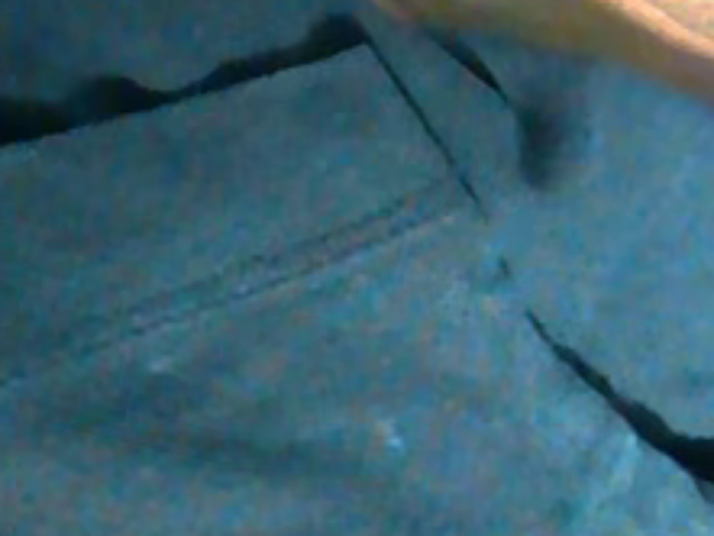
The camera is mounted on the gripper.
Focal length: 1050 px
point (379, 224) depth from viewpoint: 0.140 metres
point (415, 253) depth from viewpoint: 0.144 metres
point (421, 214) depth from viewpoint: 0.143 metres
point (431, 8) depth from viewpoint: 0.156 metres
